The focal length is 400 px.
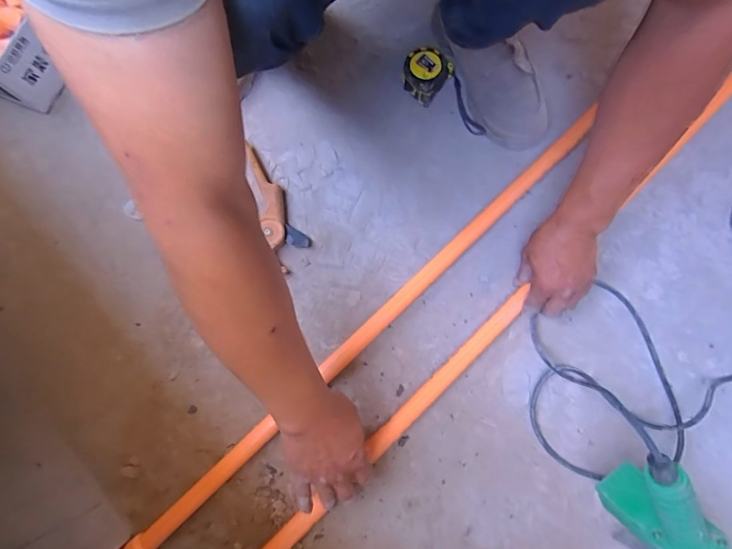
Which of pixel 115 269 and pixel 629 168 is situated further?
pixel 115 269

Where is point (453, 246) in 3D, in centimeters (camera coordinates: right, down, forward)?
(12.7, -4.1, 58.6)

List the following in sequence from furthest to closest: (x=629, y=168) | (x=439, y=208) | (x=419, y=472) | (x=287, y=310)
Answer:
(x=439, y=208)
(x=419, y=472)
(x=629, y=168)
(x=287, y=310)

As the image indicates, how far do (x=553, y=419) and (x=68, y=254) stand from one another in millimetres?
757

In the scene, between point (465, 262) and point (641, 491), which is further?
point (465, 262)

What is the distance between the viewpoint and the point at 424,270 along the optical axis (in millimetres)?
585

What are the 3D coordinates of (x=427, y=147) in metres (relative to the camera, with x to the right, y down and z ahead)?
(0.100, -0.206, 0.644)

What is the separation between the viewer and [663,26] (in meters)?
0.351

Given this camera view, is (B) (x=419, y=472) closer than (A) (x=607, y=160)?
No

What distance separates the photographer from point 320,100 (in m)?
0.645

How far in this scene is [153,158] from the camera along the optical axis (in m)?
0.236

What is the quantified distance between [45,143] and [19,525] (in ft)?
1.807

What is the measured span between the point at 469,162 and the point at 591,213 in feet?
0.735

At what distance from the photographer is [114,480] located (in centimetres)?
54.2

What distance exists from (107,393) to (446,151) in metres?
0.616

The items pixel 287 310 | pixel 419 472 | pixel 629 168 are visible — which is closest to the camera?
pixel 287 310

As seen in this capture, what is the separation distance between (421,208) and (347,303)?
18.5 cm

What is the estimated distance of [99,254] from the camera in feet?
2.014

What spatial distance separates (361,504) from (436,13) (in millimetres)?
766

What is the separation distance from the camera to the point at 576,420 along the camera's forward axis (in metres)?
0.562

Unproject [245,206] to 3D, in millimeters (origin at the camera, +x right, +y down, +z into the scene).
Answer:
(-91, -51, 301)

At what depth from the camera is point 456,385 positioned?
57.5 centimetres

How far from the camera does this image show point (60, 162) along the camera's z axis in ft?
2.103
